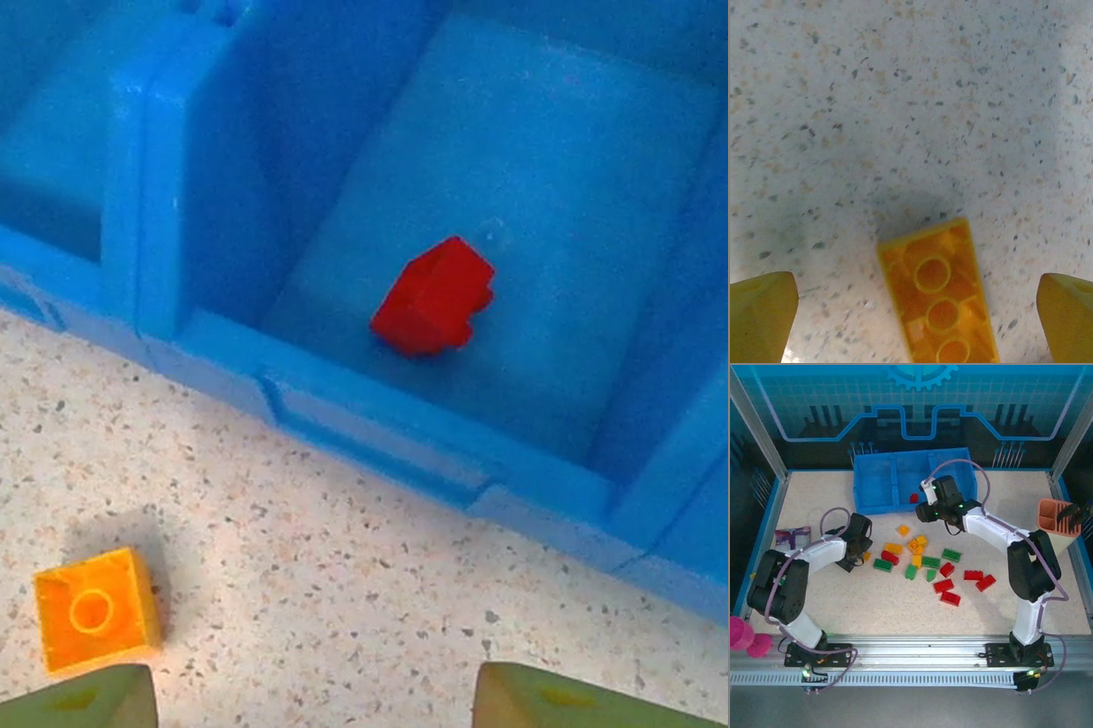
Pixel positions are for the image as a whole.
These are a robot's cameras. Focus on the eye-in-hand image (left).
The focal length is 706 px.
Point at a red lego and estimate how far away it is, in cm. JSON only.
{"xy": [435, 297], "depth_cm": 22.9}
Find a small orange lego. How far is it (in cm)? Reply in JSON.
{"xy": [98, 610], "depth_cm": 21.5}
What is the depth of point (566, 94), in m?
0.296
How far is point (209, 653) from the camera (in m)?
0.226
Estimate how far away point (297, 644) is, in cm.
22.6
